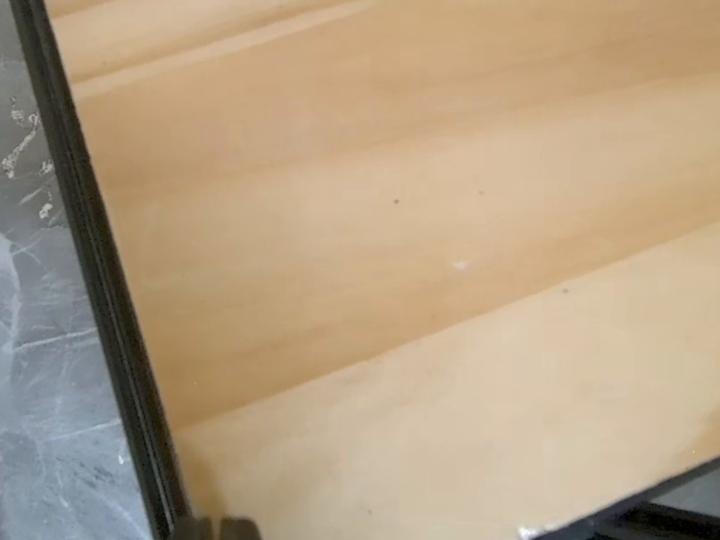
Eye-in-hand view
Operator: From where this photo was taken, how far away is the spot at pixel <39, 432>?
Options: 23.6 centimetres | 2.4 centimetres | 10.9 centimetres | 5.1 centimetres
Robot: 23.6 centimetres
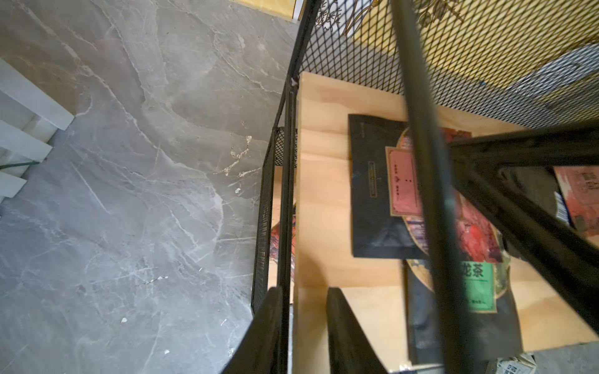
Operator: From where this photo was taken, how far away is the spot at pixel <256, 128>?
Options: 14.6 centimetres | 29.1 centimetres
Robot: 29.1 centimetres
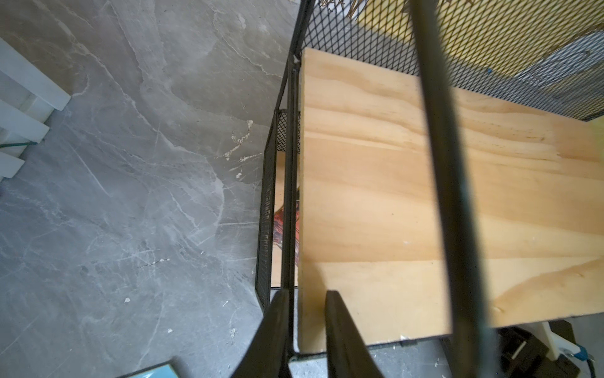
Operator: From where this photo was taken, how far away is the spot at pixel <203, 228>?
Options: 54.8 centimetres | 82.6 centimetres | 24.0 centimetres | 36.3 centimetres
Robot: 24.0 centimetres
